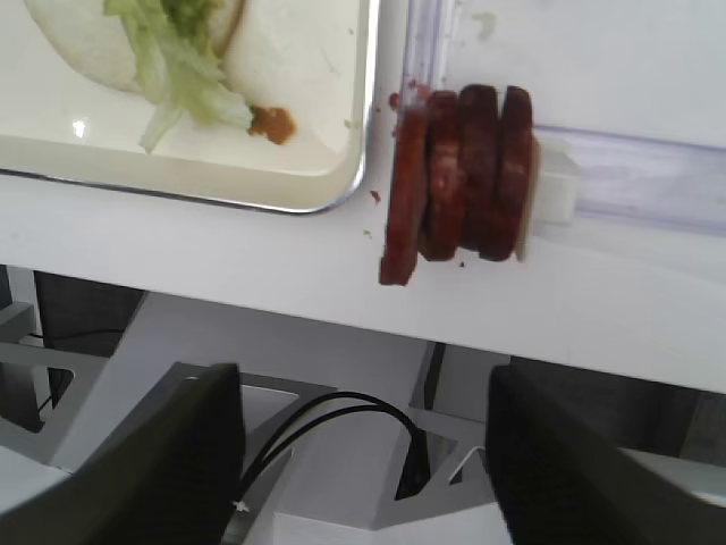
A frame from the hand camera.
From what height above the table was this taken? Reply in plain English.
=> The camera is 9.2 inches above the table.
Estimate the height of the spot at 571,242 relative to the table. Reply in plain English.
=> The spot at 571,242 is 0.0 inches above the table.
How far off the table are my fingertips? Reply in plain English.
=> The fingertips are 5.4 inches off the table.
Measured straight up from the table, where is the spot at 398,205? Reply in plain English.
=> Relative to the table, the height of the spot at 398,205 is 3.0 inches.
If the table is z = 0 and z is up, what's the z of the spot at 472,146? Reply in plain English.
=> Measured up from the table, the spot at 472,146 is at 2.1 inches.
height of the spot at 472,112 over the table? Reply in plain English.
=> The spot at 472,112 is 1.8 inches above the table.
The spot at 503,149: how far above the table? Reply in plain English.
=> Measured up from the table, the spot at 503,149 is at 2.1 inches.
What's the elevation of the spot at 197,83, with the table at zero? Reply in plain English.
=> Measured up from the table, the spot at 197,83 is at 1.2 inches.
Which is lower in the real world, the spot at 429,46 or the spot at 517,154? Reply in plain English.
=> Of the spot at 429,46 and the spot at 517,154, the spot at 429,46 is lower.
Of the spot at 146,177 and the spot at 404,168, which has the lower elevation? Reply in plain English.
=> Of the spot at 146,177 and the spot at 404,168, the spot at 146,177 is lower.
